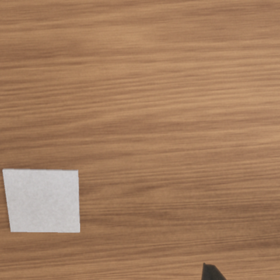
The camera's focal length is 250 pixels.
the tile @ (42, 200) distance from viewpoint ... 20 centimetres
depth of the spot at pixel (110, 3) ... 16 centimetres
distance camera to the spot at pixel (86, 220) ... 21 centimetres
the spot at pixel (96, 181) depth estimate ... 20 centimetres
